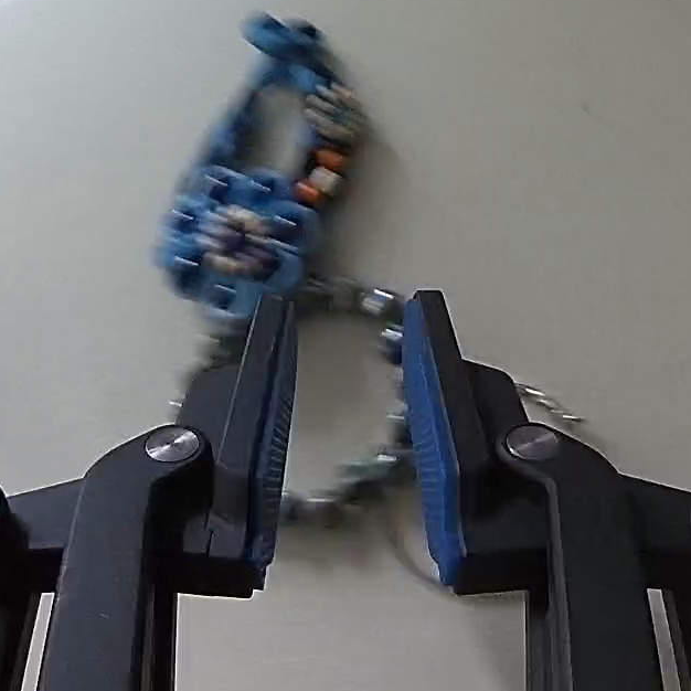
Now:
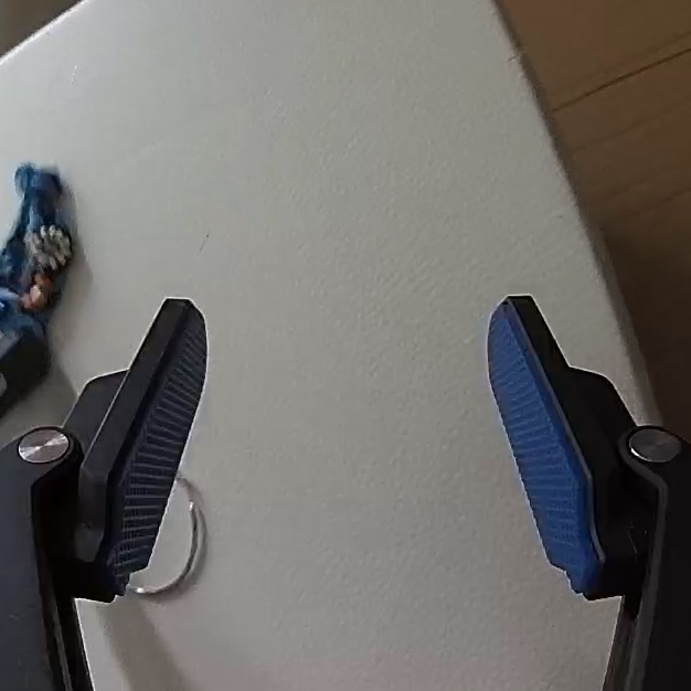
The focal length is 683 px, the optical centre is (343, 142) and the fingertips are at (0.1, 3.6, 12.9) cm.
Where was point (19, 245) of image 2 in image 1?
[253, 117]
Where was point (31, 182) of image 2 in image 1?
[280, 37]
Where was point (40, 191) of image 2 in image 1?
[300, 47]
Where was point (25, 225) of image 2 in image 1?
[274, 90]
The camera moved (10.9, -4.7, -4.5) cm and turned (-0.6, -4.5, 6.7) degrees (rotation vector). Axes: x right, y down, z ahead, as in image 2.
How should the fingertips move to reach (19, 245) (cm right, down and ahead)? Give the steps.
In image 1: (253, 117)
Lens distortion: too large to triangulate
Depth ≈ 23.2 cm
Right of the camera ≈ -12.1 cm
Down from the camera ≈ 3.8 cm
From the fingertips = (right, down, depth) - fingertips = (-12.1, 3.8, 23.2) - (0.1, 3.6, 12.9) = (-12.2, 0.2, 10.3) cm
Between the fingers? no
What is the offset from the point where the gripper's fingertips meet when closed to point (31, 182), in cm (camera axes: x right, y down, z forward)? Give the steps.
In image 1: (280, 37)
Lens distortion: too large to triangulate
Depth ≈ 23.8 cm
Right of the camera ≈ -11.8 cm
Down from the camera ≈ 1.5 cm
From the fingertips = (right, down, depth) - fingertips = (-11.8, 1.5, 23.8) - (0.1, 3.6, 12.9) = (-11.9, -2.1, 10.9) cm
Between the fingers? no
